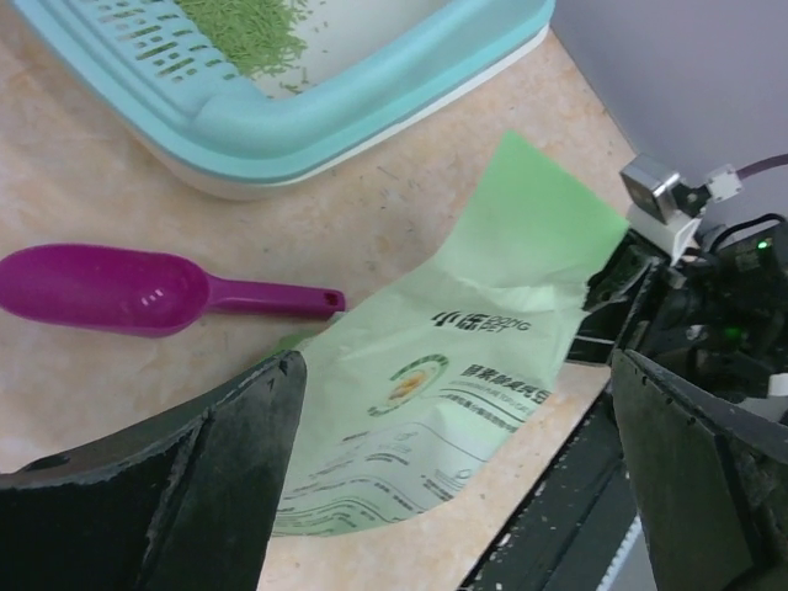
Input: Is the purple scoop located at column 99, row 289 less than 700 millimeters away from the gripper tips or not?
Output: yes
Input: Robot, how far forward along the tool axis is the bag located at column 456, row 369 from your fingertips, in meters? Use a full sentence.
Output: The along-axis distance from the fingertips to the bag located at column 456, row 369 works out to 0.079 meters.
